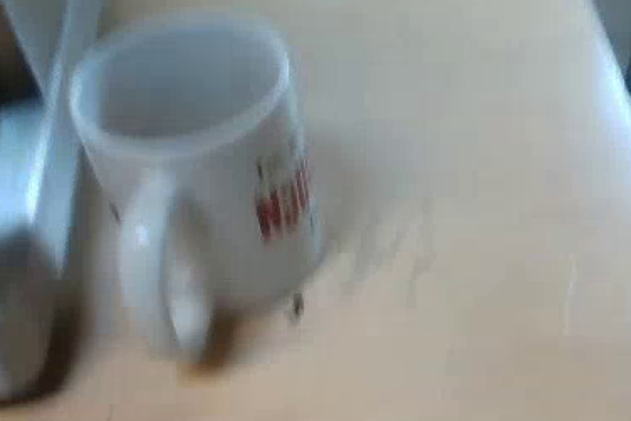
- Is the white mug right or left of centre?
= left
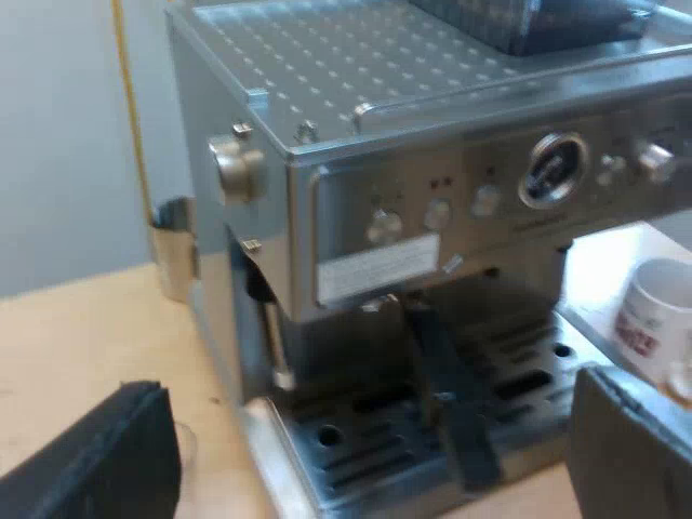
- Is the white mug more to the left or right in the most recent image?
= right
